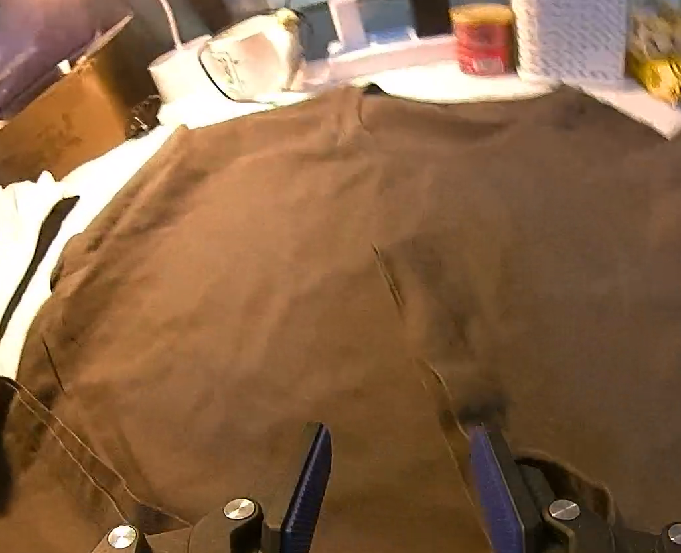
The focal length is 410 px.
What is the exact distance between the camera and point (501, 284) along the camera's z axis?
0.17m

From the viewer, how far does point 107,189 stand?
1.287 ft

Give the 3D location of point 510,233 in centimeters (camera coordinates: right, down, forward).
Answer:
(8.4, -2.3, 19.2)

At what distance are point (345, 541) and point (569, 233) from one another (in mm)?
172

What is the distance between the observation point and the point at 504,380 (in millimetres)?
146

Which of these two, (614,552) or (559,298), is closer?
(614,552)

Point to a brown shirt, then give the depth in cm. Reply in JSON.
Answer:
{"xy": [393, 249], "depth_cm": 21.0}

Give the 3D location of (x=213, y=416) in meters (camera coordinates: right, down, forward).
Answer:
(-0.062, 0.064, 0.179)

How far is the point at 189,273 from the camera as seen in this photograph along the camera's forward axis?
0.816 ft

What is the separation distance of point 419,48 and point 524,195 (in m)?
0.24

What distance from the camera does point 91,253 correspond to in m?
0.28

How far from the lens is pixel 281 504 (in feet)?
0.25

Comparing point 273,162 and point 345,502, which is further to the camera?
point 273,162

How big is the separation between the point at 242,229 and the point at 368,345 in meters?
0.13

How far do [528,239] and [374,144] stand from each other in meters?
0.14

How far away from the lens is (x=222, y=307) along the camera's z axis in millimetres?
221

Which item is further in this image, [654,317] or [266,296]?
[266,296]

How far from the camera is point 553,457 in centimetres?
11.9
